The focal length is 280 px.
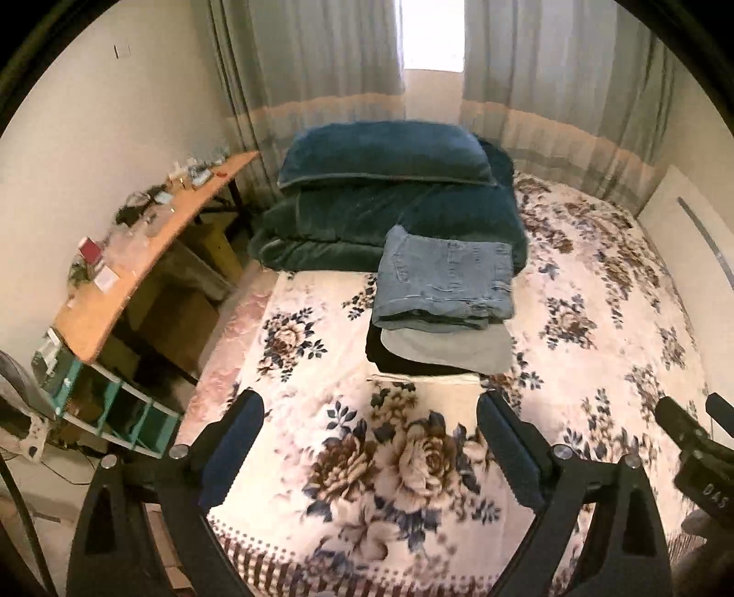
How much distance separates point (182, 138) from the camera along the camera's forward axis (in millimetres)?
991

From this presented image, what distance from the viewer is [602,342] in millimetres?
574

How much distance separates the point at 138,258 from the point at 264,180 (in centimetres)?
113.7

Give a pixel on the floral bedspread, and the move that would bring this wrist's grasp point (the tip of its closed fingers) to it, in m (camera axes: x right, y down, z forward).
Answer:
(597,294), offset (0.703, -0.090, 0.536)

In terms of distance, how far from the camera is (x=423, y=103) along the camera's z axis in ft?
3.654

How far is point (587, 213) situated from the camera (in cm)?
92.8

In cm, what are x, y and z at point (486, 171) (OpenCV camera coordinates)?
(32.9, -39.6, 67.9)

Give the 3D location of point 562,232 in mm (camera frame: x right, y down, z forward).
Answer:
(714, -294, 841)

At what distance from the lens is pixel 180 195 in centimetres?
84.2

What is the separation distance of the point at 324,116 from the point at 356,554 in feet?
5.503

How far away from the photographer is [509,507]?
0.378m

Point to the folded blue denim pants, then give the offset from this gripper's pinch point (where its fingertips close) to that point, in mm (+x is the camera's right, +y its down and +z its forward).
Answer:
(445, 280), offset (124, -86, 318)

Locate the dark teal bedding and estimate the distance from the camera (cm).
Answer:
(390, 202), 69.6 cm

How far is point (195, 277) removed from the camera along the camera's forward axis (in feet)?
3.527

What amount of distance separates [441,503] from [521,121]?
154.4 cm

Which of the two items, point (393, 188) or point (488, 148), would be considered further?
point (488, 148)

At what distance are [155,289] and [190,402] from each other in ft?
2.784

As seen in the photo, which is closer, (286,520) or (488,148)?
(286,520)

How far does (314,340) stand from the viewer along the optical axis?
630 mm

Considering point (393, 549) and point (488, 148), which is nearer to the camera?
point (393, 549)
